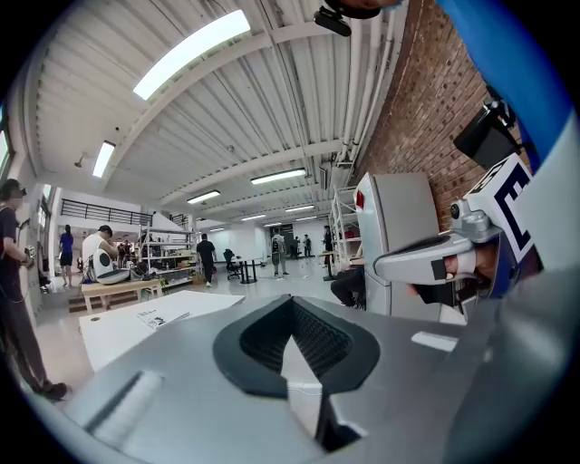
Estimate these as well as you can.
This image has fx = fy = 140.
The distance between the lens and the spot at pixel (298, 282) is 139.9 inches.
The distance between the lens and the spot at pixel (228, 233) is 193.1 inches.
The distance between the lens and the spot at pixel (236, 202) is 175.0 inches.
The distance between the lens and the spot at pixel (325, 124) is 70.7 inches.
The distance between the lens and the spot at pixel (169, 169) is 83.6 inches.
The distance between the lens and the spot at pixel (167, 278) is 120.4 inches.
